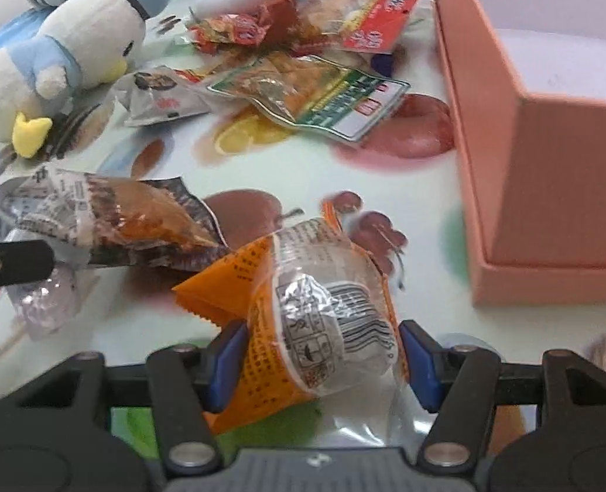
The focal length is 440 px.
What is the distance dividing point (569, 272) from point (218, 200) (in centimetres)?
21.3

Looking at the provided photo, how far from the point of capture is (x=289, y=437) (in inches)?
6.48

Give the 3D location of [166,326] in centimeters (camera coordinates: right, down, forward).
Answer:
(-7.3, 4.3, 22.2)

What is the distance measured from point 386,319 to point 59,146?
0.386 m

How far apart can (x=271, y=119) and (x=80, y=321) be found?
0.202m

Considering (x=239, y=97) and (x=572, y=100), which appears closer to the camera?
(x=572, y=100)

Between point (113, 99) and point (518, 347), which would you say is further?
point (113, 99)

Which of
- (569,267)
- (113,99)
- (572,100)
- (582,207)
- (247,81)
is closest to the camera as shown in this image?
(572,100)

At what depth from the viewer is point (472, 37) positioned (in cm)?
18.7

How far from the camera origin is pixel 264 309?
12.8 centimetres

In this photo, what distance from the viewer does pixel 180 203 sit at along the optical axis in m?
0.220

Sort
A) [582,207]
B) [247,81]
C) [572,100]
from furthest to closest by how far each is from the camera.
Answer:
[247,81]
[582,207]
[572,100]

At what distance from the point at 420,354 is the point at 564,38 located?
431mm

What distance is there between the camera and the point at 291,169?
29.3cm

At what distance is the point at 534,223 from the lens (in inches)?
6.01

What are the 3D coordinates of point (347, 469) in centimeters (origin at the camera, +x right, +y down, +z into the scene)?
(0.6, 3.1, 5.5)

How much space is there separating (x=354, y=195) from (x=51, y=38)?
0.350m

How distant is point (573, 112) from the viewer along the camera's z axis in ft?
0.368

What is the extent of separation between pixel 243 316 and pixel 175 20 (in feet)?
1.726

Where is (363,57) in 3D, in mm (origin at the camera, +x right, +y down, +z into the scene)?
(55, -173, 370)

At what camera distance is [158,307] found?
23.1cm

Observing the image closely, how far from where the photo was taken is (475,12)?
0.171m

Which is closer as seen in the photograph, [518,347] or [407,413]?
[407,413]
